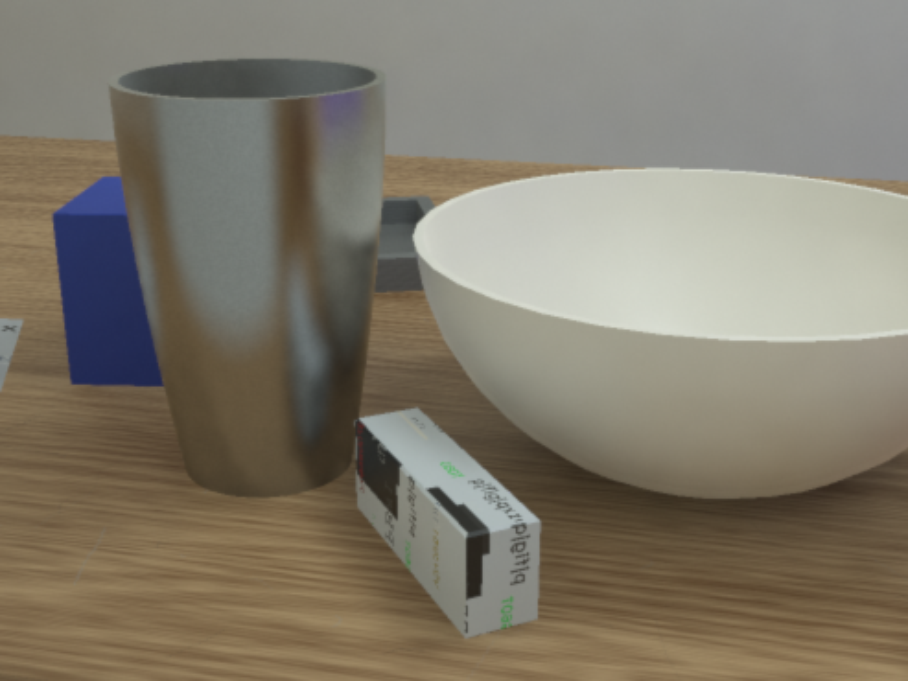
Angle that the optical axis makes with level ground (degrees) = 21°
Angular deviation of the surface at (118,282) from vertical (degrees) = 0°
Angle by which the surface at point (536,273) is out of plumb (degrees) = 32°
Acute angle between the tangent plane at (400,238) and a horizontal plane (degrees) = 0°
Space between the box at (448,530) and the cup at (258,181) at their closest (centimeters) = 1.4 centimeters
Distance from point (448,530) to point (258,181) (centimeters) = 10.2 centimeters
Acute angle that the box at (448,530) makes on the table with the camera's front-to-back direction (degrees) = 25°
